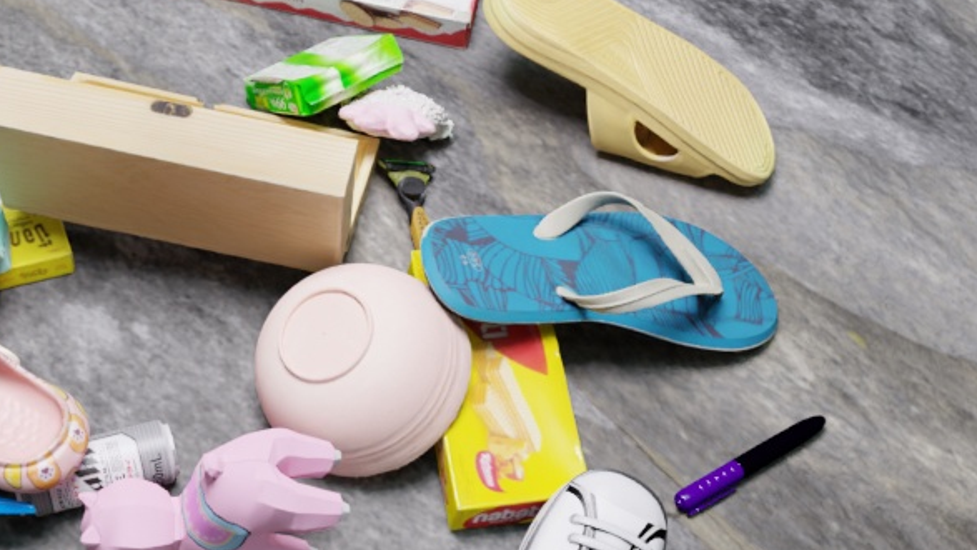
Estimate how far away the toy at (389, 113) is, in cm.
117.0
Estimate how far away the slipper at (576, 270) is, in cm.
106.8
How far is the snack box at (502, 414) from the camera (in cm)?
105.6
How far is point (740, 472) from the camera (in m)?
1.05
